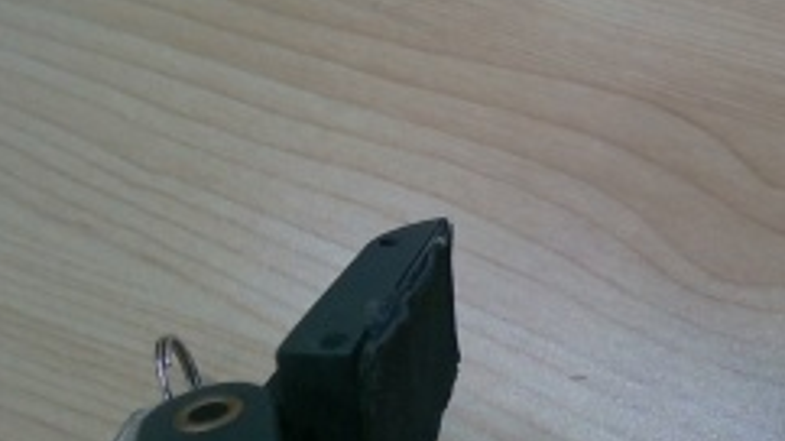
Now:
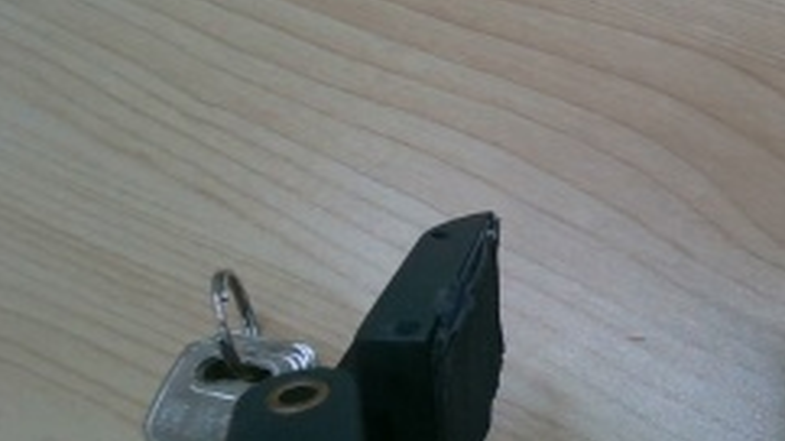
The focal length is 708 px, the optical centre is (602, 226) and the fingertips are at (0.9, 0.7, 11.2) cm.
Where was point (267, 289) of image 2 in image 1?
[213, 352]
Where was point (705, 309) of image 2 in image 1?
[643, 343]
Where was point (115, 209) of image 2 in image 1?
[56, 281]
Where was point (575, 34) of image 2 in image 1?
[510, 84]
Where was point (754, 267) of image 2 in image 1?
[688, 300]
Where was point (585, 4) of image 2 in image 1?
[519, 55]
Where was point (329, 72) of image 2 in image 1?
[271, 133]
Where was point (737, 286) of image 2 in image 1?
[673, 319]
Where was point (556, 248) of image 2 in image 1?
[498, 293]
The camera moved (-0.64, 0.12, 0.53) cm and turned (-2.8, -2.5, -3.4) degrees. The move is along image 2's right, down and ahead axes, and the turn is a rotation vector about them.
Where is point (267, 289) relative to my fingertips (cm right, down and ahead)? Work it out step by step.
Same point in image 1: (213, 352)
Lens distortion: small
With the camera's turn undone = (213, 352) rotated by (2.8, 2.5, 3.4) degrees = (249, 293)
Shift in x = 249 − 267 = -18 px
Pixels from centre = 249 − 602 = -353 px
Depth = (focal length × move right − pixels from centre × move ahead) / shift = (708 × (-0.64) − (-353) × 0.53) / (-18) = (-453.12 − (-187.09)) / (-18) = -266.03 / (-18) = 14.8 cm
Right of the camera = (x − centre x) × depth / focal length = (267 − 602) × 14.8 / 708 = -7.0 cm
Down from the camera = (y − centre y) × depth / focal length = (289 − 226) × 14.8 / 708 = 1.3 cm
From the fingertips = (right, down, depth) − fingertips = (-7.0, 1.3, 14.8) − (0.9, 0.7, 11.2) = (-7.9, 0.6, 3.6) cm
Between the fingers? no
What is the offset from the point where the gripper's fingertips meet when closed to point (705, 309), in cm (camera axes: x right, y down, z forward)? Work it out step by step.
Same point in image 1: (643, 343)
Lens distortion: small
With the camera's turn undone = (643, 343) rotated by (2.8, 2.5, 3.4) degrees = (668, 311)
Shift in x = 668 − 705 = -37 px
Pixels from centre = 668 − 602 = 66 px
Depth = (focal length × move right − pixels from centre × move ahead) / shift = (708 × (-0.64) − 66 × 0.53) / (-37) = (-453.12 − 34.98) / (-37) = -488.1 / (-37) = 13.2 cm
Right of the camera = (x − centre x) × depth / focal length = (705 − 602) × 13.2 / 708 = 1.9 cm
Down from the camera = (y − centre y) × depth / focal length = (309 − 226) × 13.2 / 708 = 1.5 cm
From the fingertips = (right, down, depth) − fingertips = (1.9, 1.5, 13.2) − (0.9, 0.7, 11.2) = (1.0, 0.8, 2.0) cm
Between the fingers? no
